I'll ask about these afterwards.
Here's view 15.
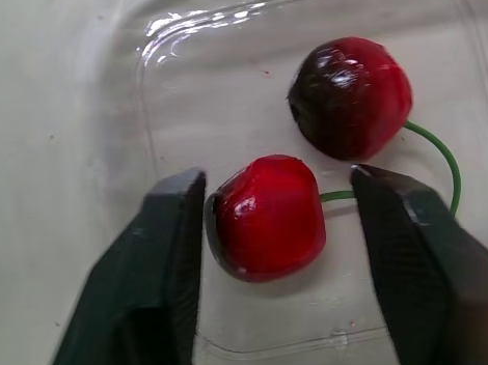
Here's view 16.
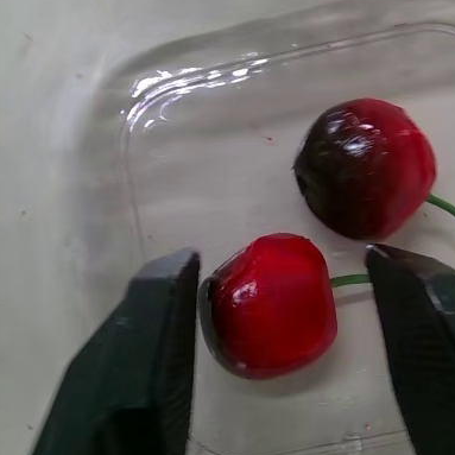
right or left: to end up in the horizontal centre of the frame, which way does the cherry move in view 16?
left
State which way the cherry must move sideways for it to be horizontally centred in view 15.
left
